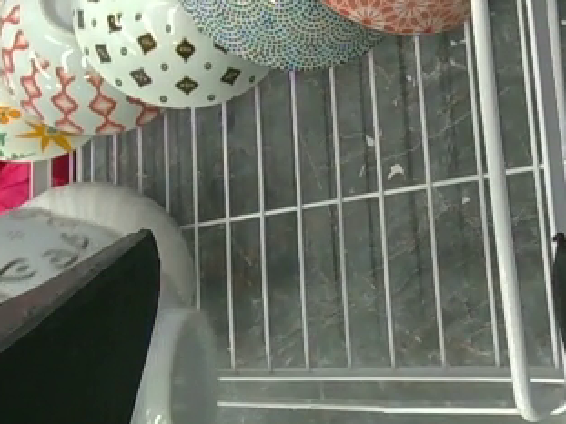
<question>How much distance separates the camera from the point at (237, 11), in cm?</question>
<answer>around 30.7 cm</answer>
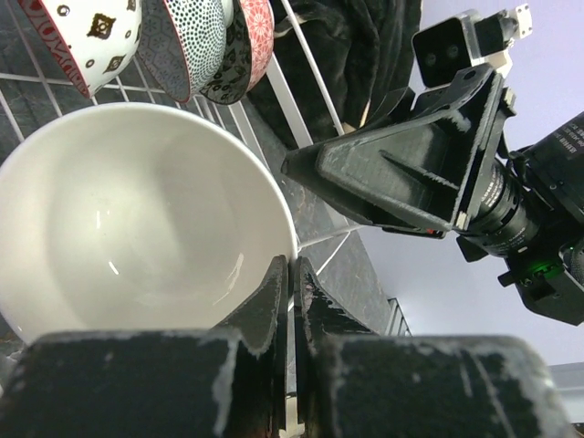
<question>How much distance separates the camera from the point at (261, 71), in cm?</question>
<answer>around 28.0 cm</answer>
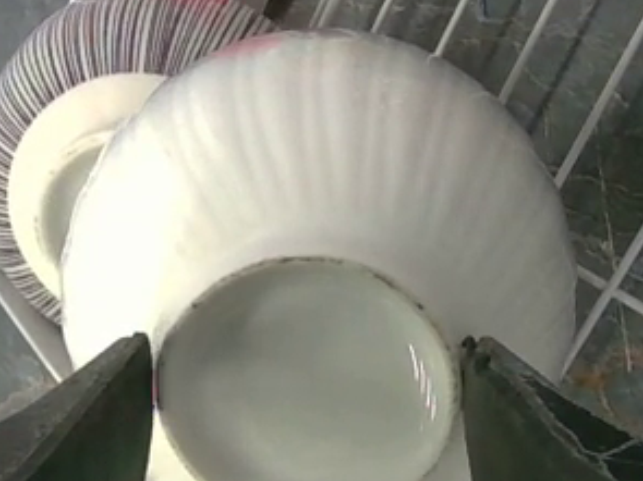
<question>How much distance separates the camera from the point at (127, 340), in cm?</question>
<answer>around 13.8 cm</answer>
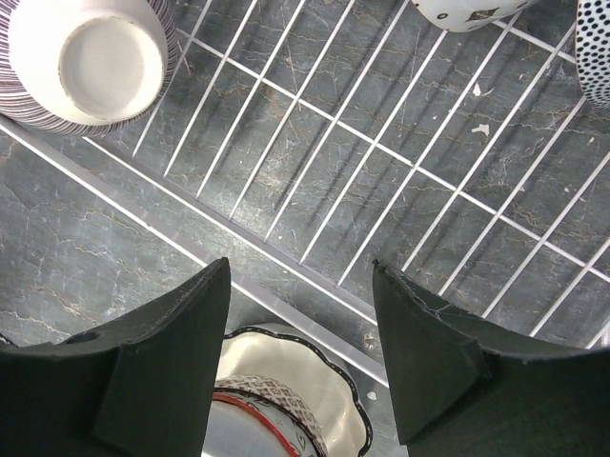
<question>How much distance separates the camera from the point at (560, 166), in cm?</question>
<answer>around 23.2 cm</answer>
